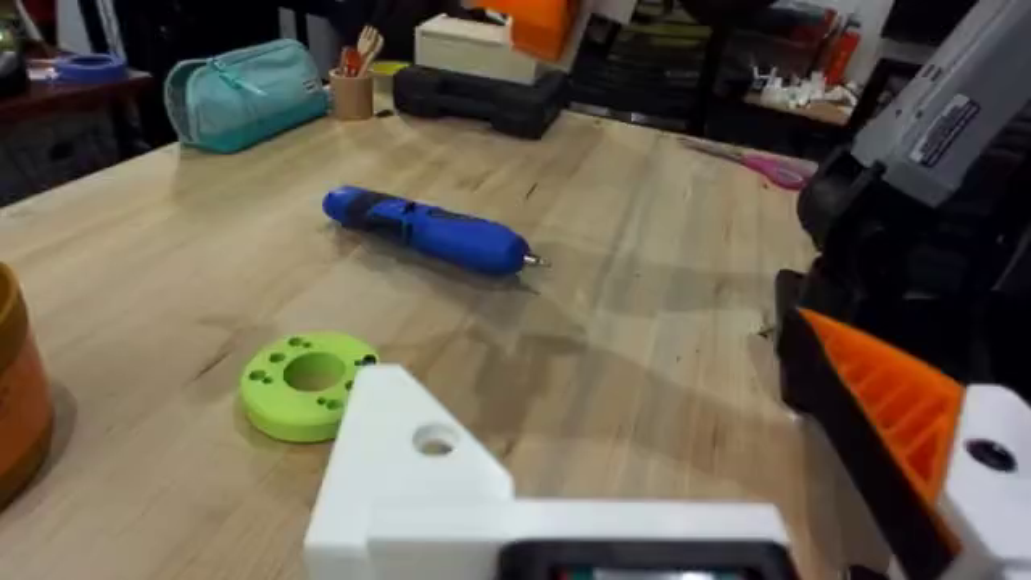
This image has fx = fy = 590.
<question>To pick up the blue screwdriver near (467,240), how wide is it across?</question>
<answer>4.0 centimetres</answer>
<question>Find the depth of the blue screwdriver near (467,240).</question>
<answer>51.0 centimetres</answer>
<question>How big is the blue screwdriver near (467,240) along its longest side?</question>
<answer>22.0 centimetres</answer>
